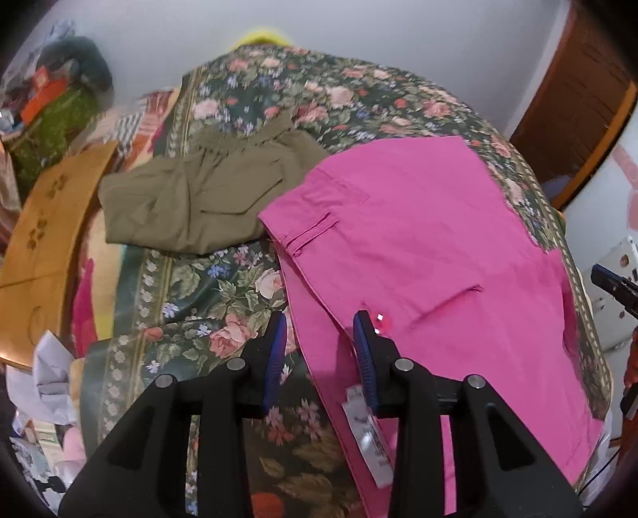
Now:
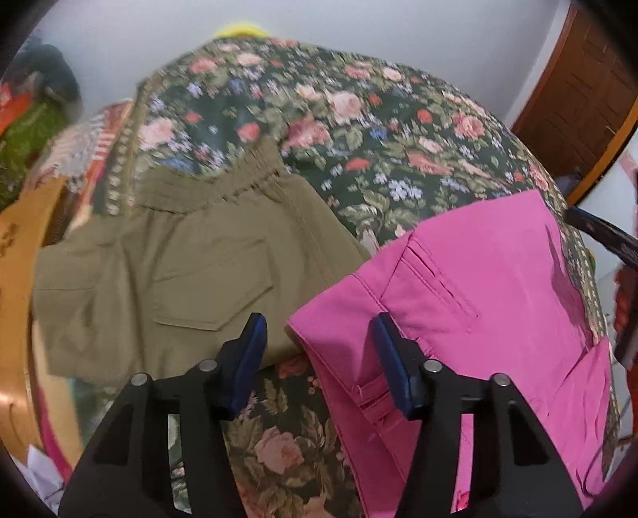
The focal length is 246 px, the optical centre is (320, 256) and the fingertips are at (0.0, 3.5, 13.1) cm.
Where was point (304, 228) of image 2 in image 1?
[303, 155]
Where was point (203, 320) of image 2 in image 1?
[234, 208]
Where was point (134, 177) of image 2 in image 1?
[188, 135]
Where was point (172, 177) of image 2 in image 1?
[218, 134]
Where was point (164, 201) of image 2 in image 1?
[213, 146]
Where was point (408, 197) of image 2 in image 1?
[365, 138]
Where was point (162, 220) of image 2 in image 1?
[211, 157]
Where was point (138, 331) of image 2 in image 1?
[188, 214]
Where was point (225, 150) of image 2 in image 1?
[254, 122]
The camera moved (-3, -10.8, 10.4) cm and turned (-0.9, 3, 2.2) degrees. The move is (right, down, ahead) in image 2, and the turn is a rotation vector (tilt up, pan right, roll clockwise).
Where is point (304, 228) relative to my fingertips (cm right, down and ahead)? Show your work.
Match in image 1: (303, 155)
Lens distortion: too large to triangulate
Depth ~ 17.1 cm
Right of the camera = (x - centre x) * depth / focal length = (304 - 320) * 17.1 / 246 = -1.1 cm
Down from the camera = (y - centre y) * depth / focal length = (228 - 256) * 17.1 / 246 = -1.9 cm
From the fingertips = (right, down, depth) - fingertips = (-1.1, -1.9, 17.1) - (0.0, 3.5, 13.1) = (-1.1, -5.4, 4.0) cm
Is that point where the fingertips would close? no
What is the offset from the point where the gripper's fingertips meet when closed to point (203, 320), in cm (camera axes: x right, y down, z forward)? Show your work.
Match in image 1: (234, 208)
Lens distortion: too large to triangulate
Depth ~ 16.8 cm
Right of the camera ~ -8.9 cm
Down from the camera ~ 4.8 cm
From the fingertips = (right, down, depth) - fingertips = (-8.9, 4.8, 16.8) - (0.0, 3.5, 13.1) = (-8.9, 1.3, 3.7) cm
Is that point where the fingertips would close? no
